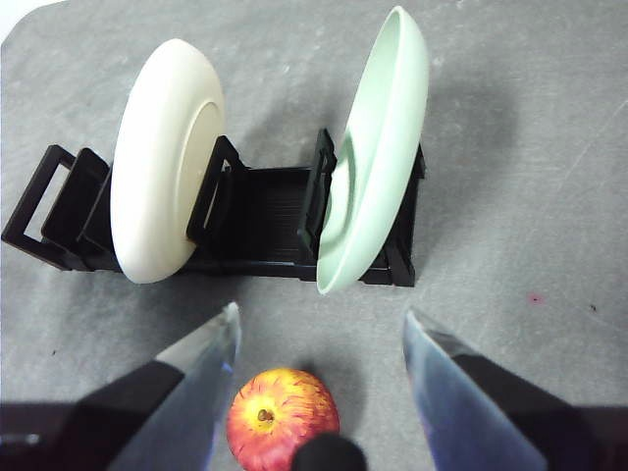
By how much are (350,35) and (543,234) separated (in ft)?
1.098

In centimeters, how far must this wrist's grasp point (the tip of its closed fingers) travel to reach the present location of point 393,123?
12.7

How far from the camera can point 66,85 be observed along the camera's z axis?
2.319 ft

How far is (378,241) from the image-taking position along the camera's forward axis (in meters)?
0.250

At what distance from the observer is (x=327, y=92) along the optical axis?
505 mm

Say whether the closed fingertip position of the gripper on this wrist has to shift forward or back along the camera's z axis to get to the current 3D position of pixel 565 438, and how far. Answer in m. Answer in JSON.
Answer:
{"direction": "back", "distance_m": 0.072}

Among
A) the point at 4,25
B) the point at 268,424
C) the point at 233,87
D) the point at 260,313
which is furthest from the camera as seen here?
the point at 4,25

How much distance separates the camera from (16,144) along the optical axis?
0.675 metres

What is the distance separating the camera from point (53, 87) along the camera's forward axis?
28.22 inches

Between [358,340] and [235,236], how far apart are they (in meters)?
0.161

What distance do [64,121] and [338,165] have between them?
47.5 cm

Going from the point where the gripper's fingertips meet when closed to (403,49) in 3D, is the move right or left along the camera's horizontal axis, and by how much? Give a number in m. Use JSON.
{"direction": "right", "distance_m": 0.043}

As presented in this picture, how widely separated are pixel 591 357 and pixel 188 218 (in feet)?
1.031

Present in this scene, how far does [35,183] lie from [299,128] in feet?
0.943

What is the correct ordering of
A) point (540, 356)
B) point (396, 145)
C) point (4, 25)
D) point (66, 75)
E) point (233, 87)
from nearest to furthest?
point (396, 145), point (540, 356), point (233, 87), point (66, 75), point (4, 25)

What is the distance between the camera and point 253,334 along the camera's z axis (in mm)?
392

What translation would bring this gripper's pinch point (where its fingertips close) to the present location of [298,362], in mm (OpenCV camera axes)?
(-19, 81, 233)

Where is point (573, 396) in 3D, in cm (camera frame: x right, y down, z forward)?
(16.5, 10.7, 29.2)

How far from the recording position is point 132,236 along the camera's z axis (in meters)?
0.298

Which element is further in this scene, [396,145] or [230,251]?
[230,251]

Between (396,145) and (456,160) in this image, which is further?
(456,160)

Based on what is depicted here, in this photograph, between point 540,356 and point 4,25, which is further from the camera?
point 4,25

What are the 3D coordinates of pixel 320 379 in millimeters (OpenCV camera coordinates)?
(-1, 116, 354)

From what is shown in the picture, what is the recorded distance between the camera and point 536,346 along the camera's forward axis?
1.024 feet

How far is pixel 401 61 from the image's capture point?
0.754ft

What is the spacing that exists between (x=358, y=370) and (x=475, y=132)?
9.43 inches

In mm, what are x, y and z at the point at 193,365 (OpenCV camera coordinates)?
(-27, 28, 94)
